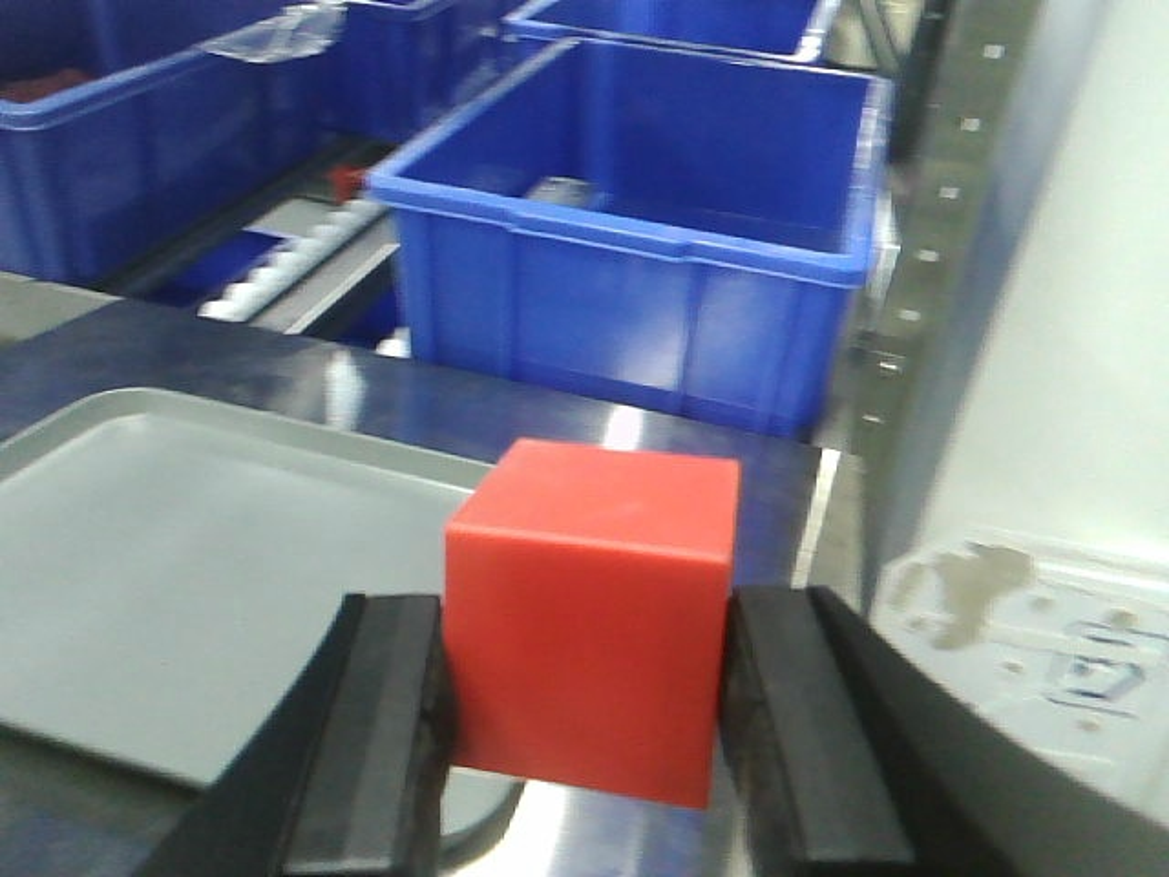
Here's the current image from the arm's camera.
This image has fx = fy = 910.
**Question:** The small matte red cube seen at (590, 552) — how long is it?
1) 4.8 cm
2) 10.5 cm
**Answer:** 1

